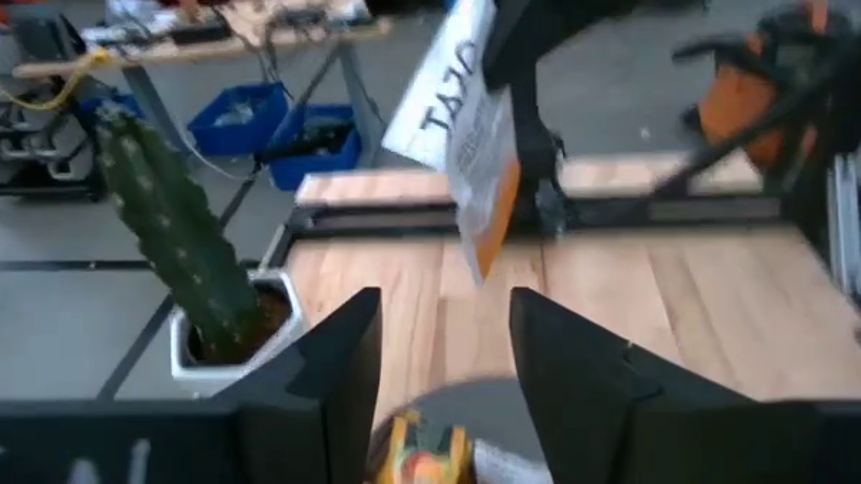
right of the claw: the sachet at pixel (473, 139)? Yes.
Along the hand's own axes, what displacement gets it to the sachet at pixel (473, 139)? 0.4 inches to the right, 1.3 inches up, 2.0 inches forward.
